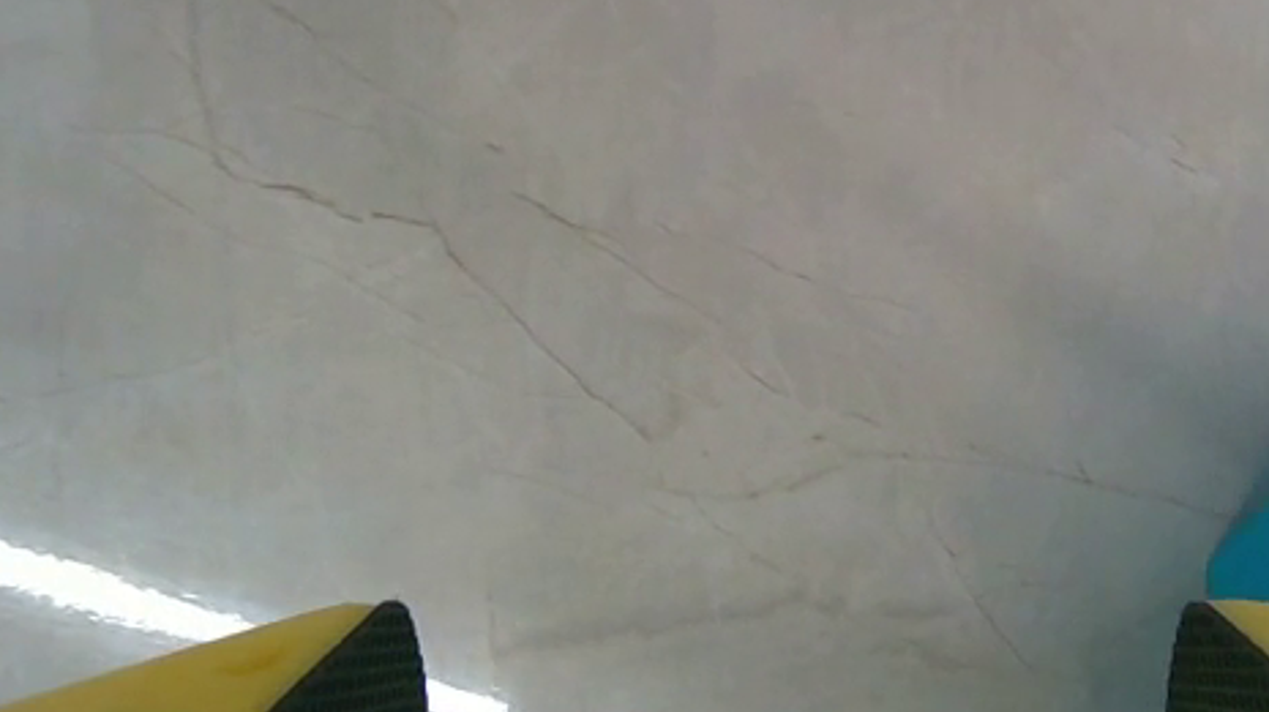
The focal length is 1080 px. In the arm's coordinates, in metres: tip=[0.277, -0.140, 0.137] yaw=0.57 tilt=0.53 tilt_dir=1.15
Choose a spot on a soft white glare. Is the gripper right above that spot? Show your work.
Soft white glare: at (20, 576)
Going straight down, the gripper lands at: (501, 346)
Error right in the image ~ -0.079 m
Error up in the image ~ -0.031 m
Image right, in the arm's axes = (cos(yaw), sin(yaw)) = (cos(0.57), sin(0.57)) = (0.842, 0.540)
Image up, in the arm's axes = (-sin(yaw), cos(yaw)) = (-0.540, 0.842)
Move = error right * image right + error up * image up = -0.079 * (0.842, 0.540) + (-0.031) * (-0.540, 0.842) = (-0.050, -0.069) m
New position = tip + move = (0.277, -0.140) + (-0.050, -0.069) = (0.227, -0.209) m
Distance to move = sqrt((-0.050)**2 + (-0.069)**2) = 0.085 m
Lined up (within 0.02 m)? 0.085 >= 0.02, so no
